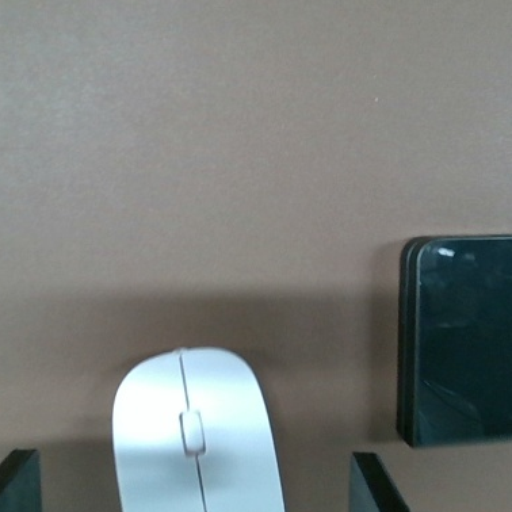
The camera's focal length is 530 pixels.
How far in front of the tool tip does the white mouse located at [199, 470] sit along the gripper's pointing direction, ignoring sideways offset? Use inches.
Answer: 1
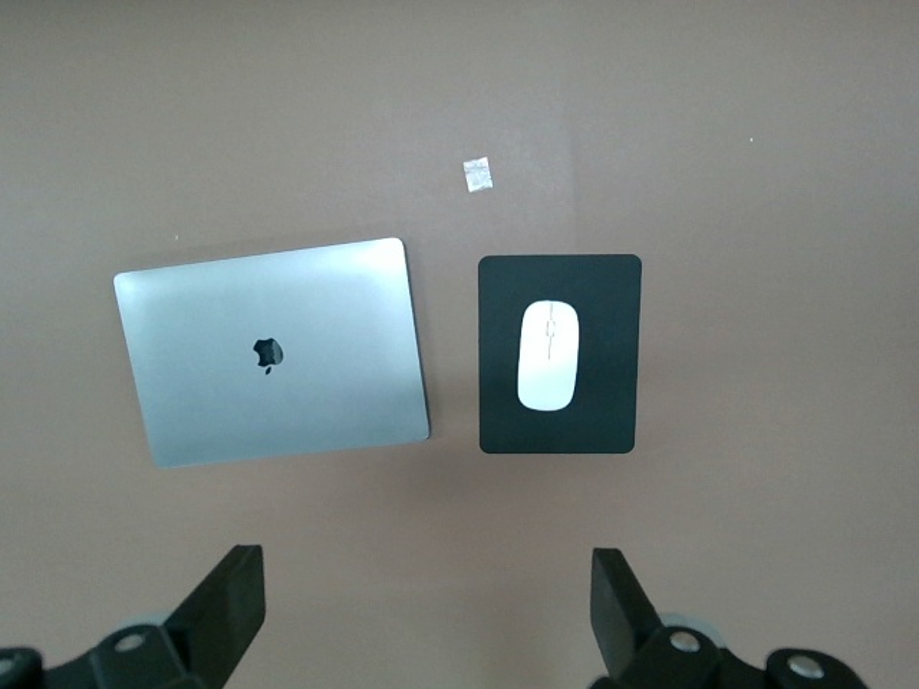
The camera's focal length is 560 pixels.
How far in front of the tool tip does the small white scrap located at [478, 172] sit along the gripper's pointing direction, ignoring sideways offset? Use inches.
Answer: 16
